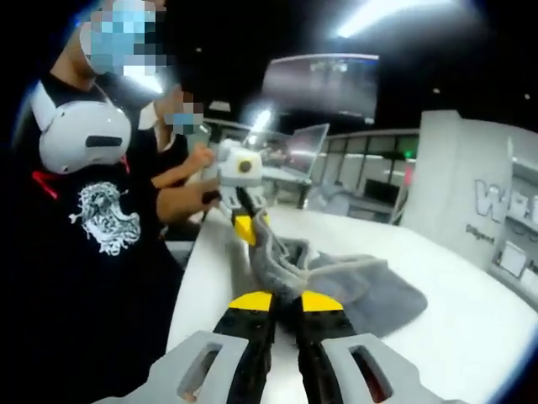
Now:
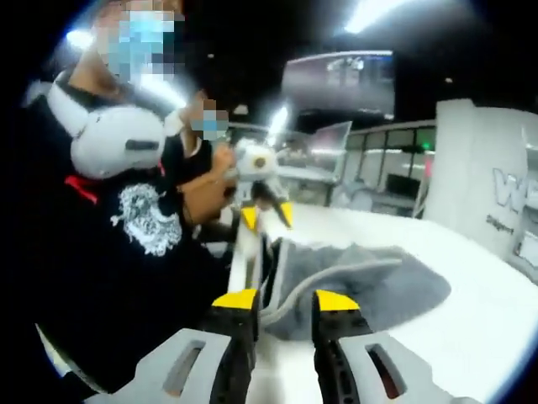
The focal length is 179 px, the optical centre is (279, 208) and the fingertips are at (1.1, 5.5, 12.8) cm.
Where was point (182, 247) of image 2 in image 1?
[140, 247]
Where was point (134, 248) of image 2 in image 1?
[91, 247]
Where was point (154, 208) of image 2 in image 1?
[114, 206]
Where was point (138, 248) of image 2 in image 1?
[94, 247]
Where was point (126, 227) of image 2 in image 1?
[84, 225]
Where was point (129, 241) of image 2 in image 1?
[87, 239]
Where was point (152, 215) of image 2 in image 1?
[112, 213]
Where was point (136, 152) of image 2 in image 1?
[98, 149]
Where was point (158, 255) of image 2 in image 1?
[112, 255]
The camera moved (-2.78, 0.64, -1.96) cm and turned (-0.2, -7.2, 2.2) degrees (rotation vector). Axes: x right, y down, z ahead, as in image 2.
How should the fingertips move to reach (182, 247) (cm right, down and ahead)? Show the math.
In image 1: (140, 247)
Lens distortion: too large to triangulate
Estimated depth ≈ 23.6 cm
Right of the camera ≈ -14.4 cm
Down from the camera ≈ 5.8 cm
From the fingertips = (right, down, depth) - fingertips = (-14.4, 5.8, 23.6) - (1.1, 5.5, 12.8) = (-15.5, 0.3, 10.8) cm
Would closing now pinch that exact spot? no
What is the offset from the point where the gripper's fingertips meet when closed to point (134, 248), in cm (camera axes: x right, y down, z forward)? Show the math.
In image 1: (91, 247)
Lens distortion: too large to triangulate
Estimated depth ≈ 16.6 cm
Right of the camera ≈ -18.3 cm
Down from the camera ≈ 5.0 cm
From the fingertips = (right, down, depth) - fingertips = (-18.3, 5.0, 16.6) - (1.1, 5.5, 12.8) = (-19.4, -0.5, 3.8) cm
Would closing now pinch that exact spot? no
